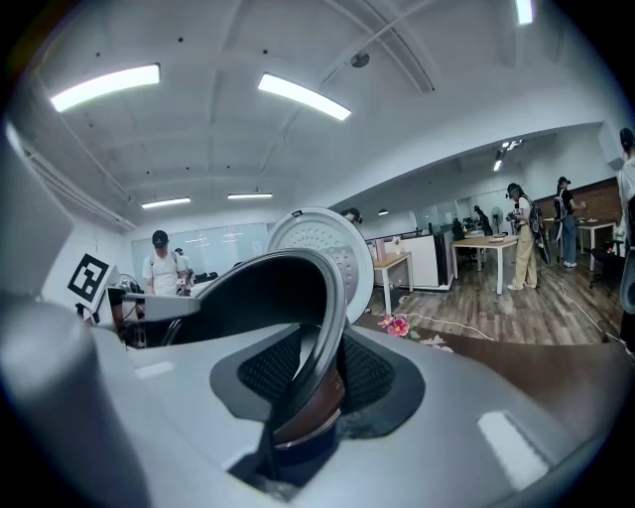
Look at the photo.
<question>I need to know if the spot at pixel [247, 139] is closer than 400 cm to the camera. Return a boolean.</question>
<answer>true</answer>
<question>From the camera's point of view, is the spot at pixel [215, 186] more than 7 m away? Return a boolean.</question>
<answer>false</answer>
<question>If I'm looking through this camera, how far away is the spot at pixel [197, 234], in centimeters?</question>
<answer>386.2 cm</answer>
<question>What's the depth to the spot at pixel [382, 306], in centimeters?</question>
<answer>218.1 cm</answer>
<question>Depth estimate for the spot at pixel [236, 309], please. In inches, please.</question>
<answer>6.8 in</answer>
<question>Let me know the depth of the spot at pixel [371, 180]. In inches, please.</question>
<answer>109.2 in</answer>
